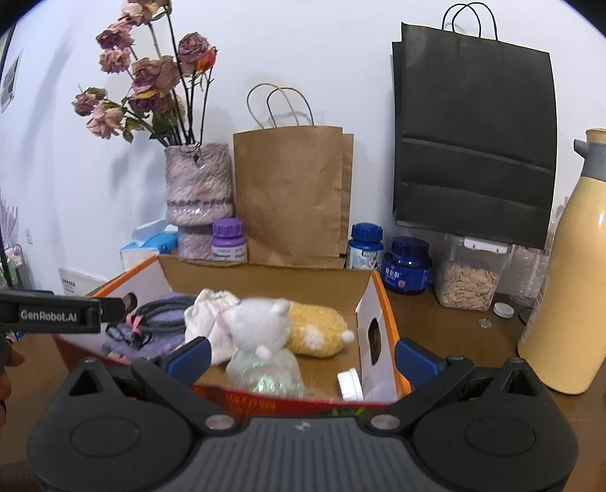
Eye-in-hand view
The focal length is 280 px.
Could you estimate how far the black paper bag at (474,133) is from the camera?

0.307 metres.

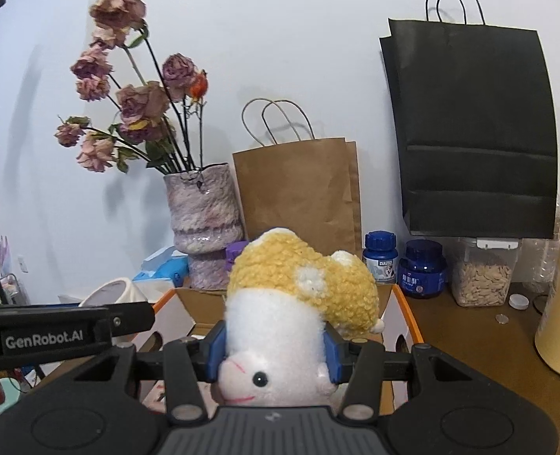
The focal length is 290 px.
Could you estimate how far the spot at pixel (201,213) is from the camera?

0.482 metres.

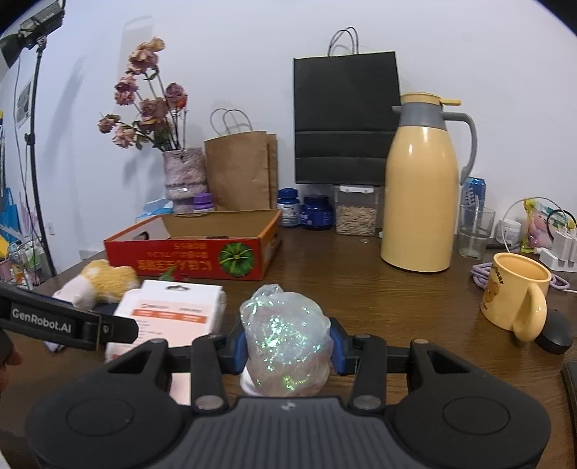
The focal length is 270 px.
Could you estimate how far the spot at pixel (104,79) is from the camera?

0.760 metres.

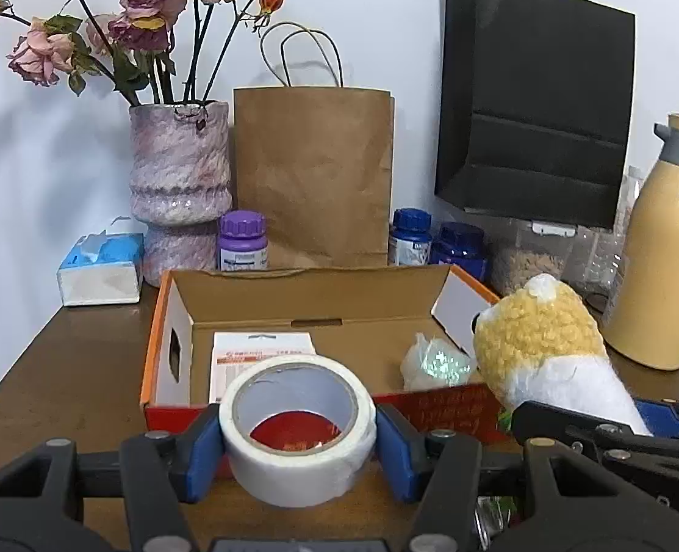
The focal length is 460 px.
Could you estimate how far the spot at pixel (586,22) is from the camera?

0.485 metres.

